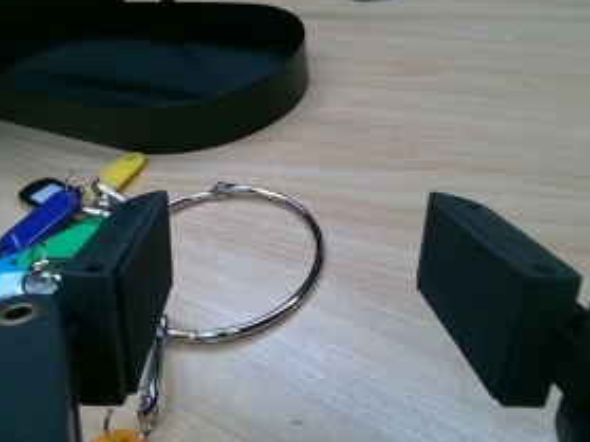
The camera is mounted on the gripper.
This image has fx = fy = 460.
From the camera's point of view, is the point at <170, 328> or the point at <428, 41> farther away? the point at <428, 41>
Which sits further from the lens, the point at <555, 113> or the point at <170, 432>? the point at <555, 113>
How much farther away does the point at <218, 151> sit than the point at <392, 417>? ~4.5 inches
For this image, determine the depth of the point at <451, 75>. ~11.4 inches
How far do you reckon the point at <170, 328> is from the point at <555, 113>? ~8.6 inches
